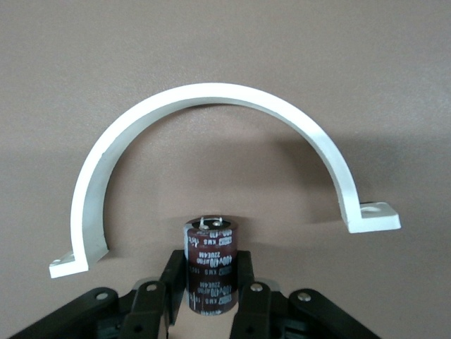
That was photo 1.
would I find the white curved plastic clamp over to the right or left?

Right

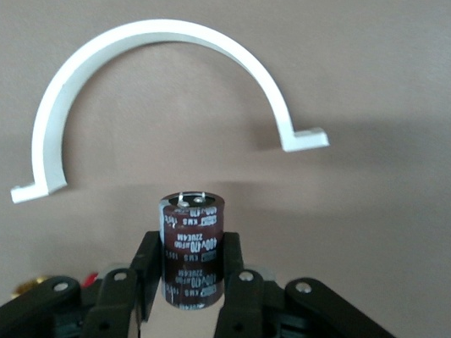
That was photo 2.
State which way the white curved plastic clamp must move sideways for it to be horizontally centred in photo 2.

Right

